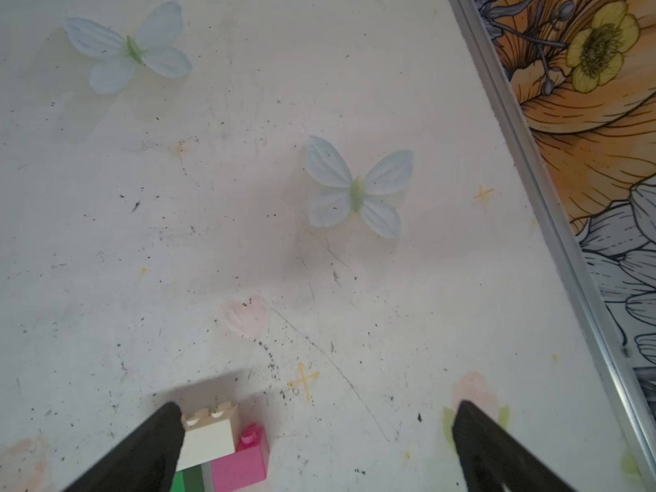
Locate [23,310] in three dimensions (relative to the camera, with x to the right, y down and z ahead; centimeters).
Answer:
(-23.2, 4.6, 19.8)

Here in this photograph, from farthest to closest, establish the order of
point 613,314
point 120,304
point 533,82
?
point 533,82 → point 613,314 → point 120,304

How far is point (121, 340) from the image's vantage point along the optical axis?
20.3 centimetres

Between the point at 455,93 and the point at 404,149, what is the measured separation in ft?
0.298

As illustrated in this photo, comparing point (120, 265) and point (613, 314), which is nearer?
point (120, 265)

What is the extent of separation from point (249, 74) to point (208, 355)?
247mm

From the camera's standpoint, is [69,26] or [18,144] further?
[69,26]

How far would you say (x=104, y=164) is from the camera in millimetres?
233

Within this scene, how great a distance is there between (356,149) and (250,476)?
25.8cm

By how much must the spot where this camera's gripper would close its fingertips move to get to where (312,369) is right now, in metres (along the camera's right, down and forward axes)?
(-0.010, 0.038, 0.124)

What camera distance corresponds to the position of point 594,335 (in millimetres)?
278

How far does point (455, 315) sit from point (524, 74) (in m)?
0.299

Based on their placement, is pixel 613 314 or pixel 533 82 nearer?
pixel 613 314

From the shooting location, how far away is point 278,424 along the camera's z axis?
20.4 centimetres

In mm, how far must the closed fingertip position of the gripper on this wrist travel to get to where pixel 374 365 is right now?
143

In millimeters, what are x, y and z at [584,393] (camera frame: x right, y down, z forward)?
(224, 120, 244)

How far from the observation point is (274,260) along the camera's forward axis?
0.768ft

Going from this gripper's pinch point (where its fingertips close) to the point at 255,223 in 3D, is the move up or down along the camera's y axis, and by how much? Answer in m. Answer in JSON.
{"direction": "up", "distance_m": 0.072}

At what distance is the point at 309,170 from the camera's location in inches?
10.19

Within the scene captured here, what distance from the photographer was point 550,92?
32.6 cm

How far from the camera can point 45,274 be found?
20.6 centimetres

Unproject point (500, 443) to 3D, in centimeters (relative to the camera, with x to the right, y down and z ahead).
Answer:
(4.5, 4.8, 7.2)

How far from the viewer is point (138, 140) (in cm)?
24.3

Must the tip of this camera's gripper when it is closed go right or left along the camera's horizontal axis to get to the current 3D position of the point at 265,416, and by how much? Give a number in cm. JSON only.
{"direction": "left", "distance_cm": 4.5}

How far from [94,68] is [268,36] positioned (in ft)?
0.544

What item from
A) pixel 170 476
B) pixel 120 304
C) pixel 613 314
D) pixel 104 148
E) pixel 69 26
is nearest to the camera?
pixel 170 476

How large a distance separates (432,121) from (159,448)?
12.51 inches
